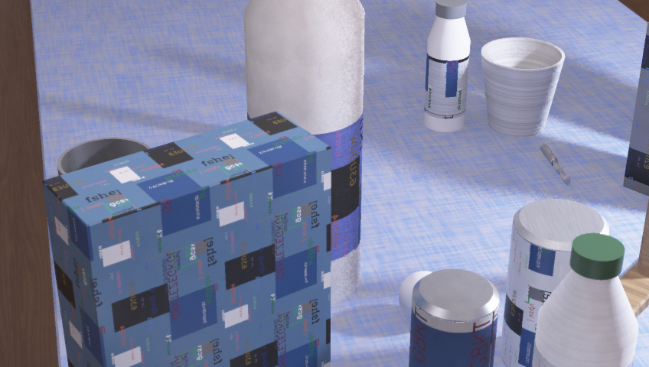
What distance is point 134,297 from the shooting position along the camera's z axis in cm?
65.3

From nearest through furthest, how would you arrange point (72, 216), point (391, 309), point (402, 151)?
point (72, 216), point (391, 309), point (402, 151)

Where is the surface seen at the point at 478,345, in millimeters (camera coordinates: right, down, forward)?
(93, 98, 683)

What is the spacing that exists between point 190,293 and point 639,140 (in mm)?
526

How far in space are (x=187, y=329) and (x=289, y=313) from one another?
7.6 centimetres

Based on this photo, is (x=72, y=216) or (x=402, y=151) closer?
(x=72, y=216)

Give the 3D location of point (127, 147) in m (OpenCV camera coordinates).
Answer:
(-0.167, -0.031, 0.959)

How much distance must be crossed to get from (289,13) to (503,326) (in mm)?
274

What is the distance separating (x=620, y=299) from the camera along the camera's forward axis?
660 millimetres

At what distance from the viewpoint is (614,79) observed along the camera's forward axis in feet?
4.20

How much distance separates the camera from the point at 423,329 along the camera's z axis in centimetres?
68.5

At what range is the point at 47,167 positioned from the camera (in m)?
1.10

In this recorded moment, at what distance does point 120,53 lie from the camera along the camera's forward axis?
1.34 m

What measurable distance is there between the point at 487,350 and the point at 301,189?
150mm

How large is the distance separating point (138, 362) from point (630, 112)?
0.71 m

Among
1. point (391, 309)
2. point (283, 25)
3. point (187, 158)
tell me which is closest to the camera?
point (187, 158)

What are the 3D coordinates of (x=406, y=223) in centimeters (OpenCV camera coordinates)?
(7.3, 3.6, 101.1)

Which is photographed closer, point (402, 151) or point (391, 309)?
point (391, 309)

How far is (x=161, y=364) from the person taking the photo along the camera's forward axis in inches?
27.03

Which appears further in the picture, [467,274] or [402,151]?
[402,151]

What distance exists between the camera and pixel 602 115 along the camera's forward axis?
47.20 inches

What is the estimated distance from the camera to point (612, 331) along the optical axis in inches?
25.85

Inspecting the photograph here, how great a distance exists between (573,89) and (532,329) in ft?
1.71
